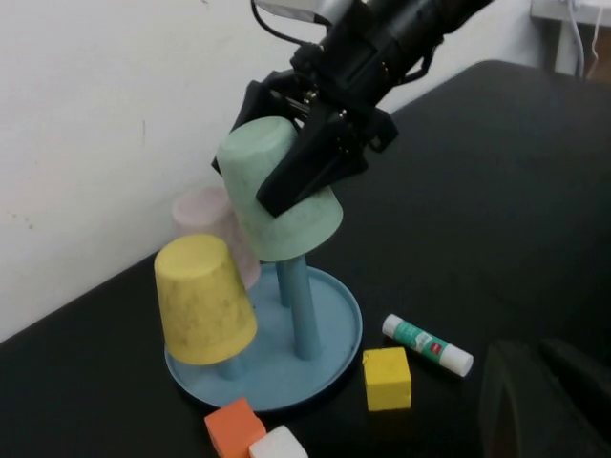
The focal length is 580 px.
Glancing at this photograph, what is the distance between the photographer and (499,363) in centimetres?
10.6

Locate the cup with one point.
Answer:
[256,176]

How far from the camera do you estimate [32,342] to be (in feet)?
1.84

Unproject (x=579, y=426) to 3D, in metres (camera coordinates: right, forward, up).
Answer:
(0.038, 0.082, -0.027)

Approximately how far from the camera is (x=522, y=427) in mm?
83

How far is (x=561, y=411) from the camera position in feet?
0.28

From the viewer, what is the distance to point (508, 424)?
0.323 feet

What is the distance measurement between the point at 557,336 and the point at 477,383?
0.09 meters

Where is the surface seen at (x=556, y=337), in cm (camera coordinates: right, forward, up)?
(21.6, 51.0, -9.0)

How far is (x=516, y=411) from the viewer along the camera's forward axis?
3.51 inches

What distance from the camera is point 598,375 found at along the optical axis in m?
0.10

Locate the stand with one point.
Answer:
[336, 356]

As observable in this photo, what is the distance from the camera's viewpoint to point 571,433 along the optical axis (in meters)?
0.08
